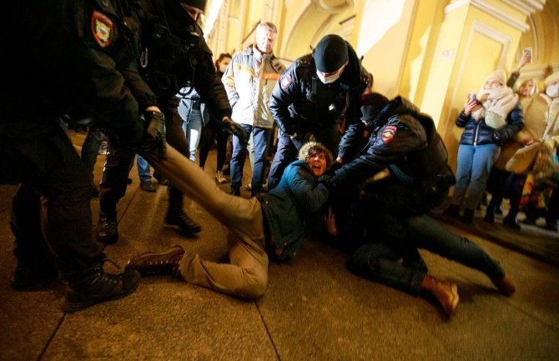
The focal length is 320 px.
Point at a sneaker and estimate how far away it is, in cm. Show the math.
Location: (99, 288)
Edge pixels: (63, 301), (139, 275)
Size in pixels = √((139 - 63)² + (301 - 275)²) = 80 px
Actual size ≈ 30.9 cm
Depth = focal length × actual size / size in pixels = 320 × 30.9 / 80 = 123.6 cm
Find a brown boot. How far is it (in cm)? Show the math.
Location: (158, 263)
Edge pixels: (126, 268), (182, 258)
Size in pixels = √((182 - 126)² + (268 - 258)²) = 57 px
Actual size ≈ 26.2 cm
Depth = focal length × actual size / size in pixels = 320 × 26.2 / 57 = 147.1 cm
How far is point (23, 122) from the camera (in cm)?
102.6
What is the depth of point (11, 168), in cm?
103.1
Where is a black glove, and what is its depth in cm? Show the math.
Location: (154, 132)
Edge pixels: (152, 111), (159, 157)
Size in pixels = √((159 - 152)² + (157 - 111)²) = 47 px
Actual size ≈ 18.1 cm
Depth = focal length × actual size / size in pixels = 320 × 18.1 / 47 = 123.2 cm
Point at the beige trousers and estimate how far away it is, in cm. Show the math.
Location: (234, 223)
Edge pixels: (168, 145), (256, 297)
Size in pixels = √((256 - 168)² + (297 - 145)²) = 176 px
Actual size ≈ 79.3 cm
Depth = focal length × actual size / size in pixels = 320 × 79.3 / 176 = 144.2 cm
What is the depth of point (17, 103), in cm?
101.9
